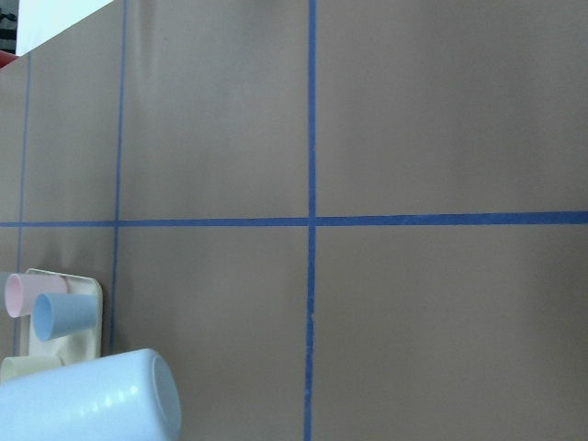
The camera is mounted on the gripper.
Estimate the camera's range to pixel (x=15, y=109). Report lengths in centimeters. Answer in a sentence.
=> The z-distance from the camera to pixel (x=15, y=109) is 100.7 cm.
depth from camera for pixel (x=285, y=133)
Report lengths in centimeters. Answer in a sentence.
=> Pixel (x=285, y=133) lies at roughly 50.0 cm from the camera.
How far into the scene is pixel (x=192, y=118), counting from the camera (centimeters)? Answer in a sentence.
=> Pixel (x=192, y=118) appears at a camera distance of 60.6 cm.
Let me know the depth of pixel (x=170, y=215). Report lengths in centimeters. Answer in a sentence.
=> The distance from the camera to pixel (x=170, y=215) is 62.3 cm.
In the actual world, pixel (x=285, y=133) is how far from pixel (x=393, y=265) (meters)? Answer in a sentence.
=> The straight-line distance between pixel (x=285, y=133) and pixel (x=393, y=265) is 0.201 m.
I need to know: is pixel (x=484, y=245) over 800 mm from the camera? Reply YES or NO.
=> NO
